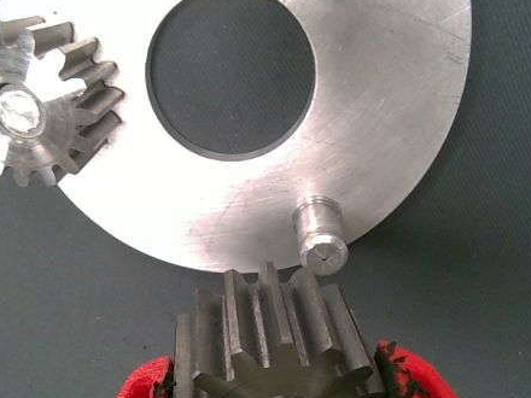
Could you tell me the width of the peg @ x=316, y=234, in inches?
Something like 0.6 inches.
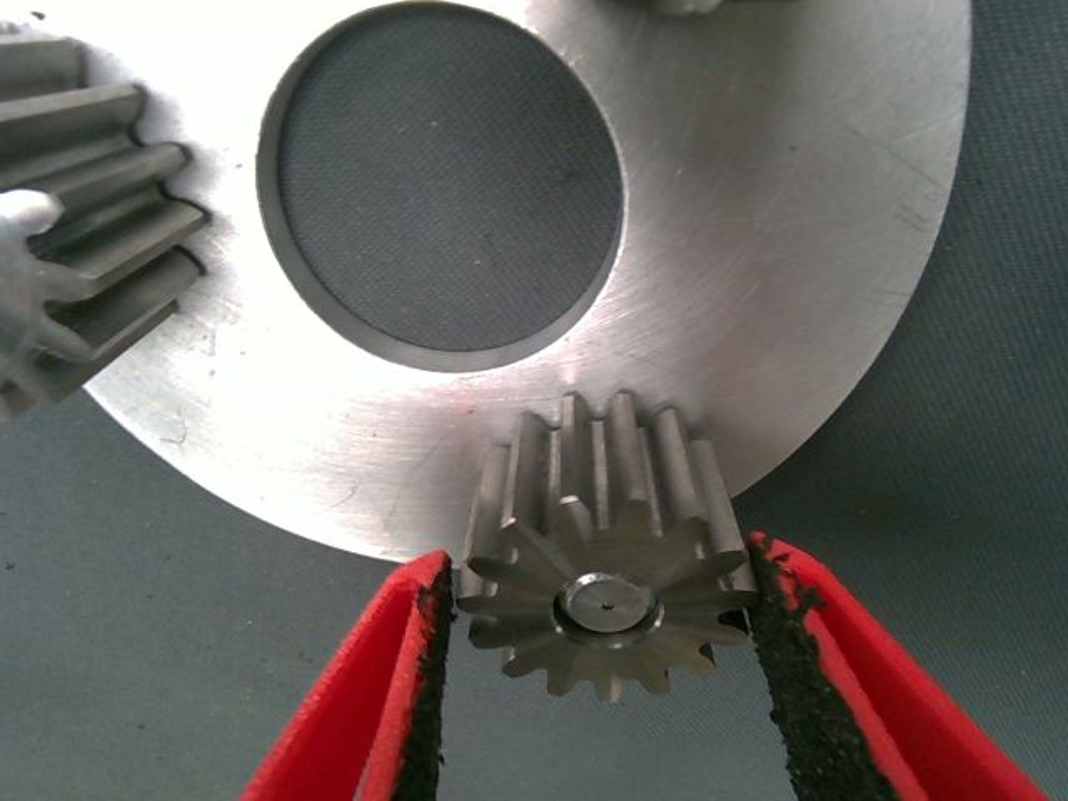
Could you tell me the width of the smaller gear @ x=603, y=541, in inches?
Something like 1.5 inches.
